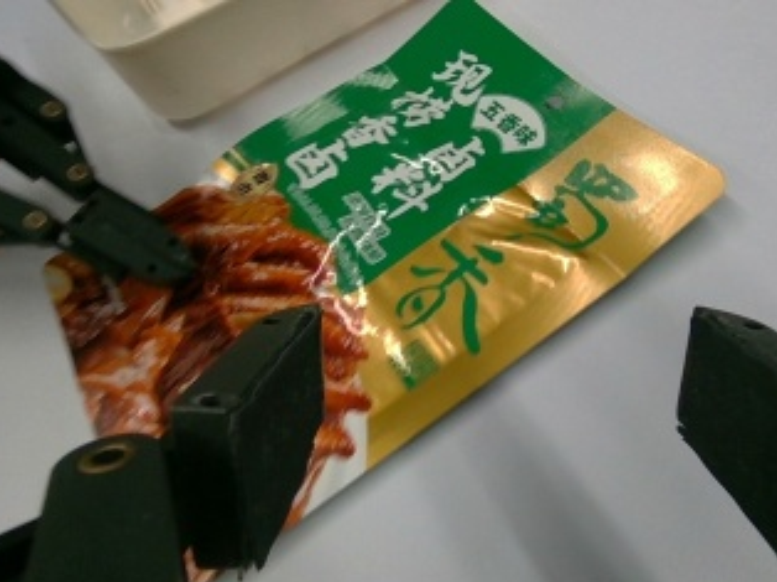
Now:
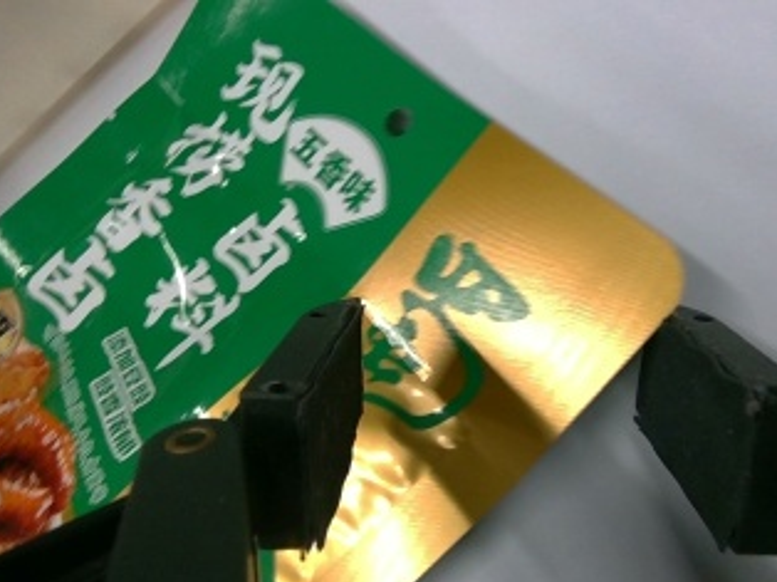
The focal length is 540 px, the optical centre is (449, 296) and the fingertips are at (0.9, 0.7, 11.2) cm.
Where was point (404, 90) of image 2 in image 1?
[559, 86]
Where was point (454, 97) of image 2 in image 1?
[592, 94]
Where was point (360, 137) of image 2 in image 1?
[528, 108]
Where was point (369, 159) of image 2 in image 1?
[534, 120]
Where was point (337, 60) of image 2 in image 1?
[515, 66]
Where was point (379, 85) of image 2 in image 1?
[543, 82]
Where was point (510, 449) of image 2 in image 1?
[624, 260]
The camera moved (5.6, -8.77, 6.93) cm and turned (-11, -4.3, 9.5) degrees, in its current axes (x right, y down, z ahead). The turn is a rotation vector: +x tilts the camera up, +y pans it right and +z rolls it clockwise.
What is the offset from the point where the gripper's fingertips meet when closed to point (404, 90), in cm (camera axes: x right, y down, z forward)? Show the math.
Match in image 1: (559, 86)
Lens distortion: small
With the camera's turn undone = (559, 86) rotated by (11, 4.3, -9.5) degrees = (566, -71)
Parallax in x = 566 - 404 = 162 px
Pixels from centre = 566 - 449 = 117 px
Depth = (focal length * move right - pixels from centre * move ahead) / parallax = (540 * 5.6 - 117 * 6.93) / 162 = (3024 - 810.81) / 162 = 2213.19 / 162 = 13.7 cm
Right of the camera = (x - centre x) * depth / focal length = (404 - 449) * 13.7 / 540 = -1.1 cm
Down from the camera = (y - centre y) * depth / focal length = (90 - 296) * 13.7 / 540 = -5.2 cm
From the fingertips = (right, down, depth) - fingertips = (-1.1, -5.2, 13.7) - (0.9, 0.7, 11.2) = (-2.0, -5.9, 2.5) cm
If I closed now, would that point be between the fingertips? no
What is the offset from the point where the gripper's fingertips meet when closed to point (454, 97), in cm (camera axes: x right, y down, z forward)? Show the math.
Match in image 1: (592, 94)
Lens distortion: small
With the camera's turn undone = (592, 94) rotated by (11, 4.3, -9.5) degrees = (604, -69)
Parallax in y = -69 - 97 = -166 px
Pixels from centre = -69 - 296 = -365 px
Depth = (focal length * move down - pixels from centre * move ahead) / parallax = (540 * (-8.77) - (-365) * 6.93) / (-166) = (-4735.8 - (-2529.45)) / (-166) = -2206.35 / (-166) = 13.3 cm
Right of the camera = (x - centre x) * depth / focal length = (454 - 449) * 13.3 / 540 = 0.1 cm
Down from the camera = (y - centre y) * depth / focal length = (97 - 296) * 13.3 / 540 = -4.9 cm
From the fingertips = (right, down, depth) - fingertips = (0.1, -4.9, 13.3) - (0.9, 0.7, 11.2) = (-0.8, -5.6, 2.1) cm
If I closed now, would that point be between the fingertips? no
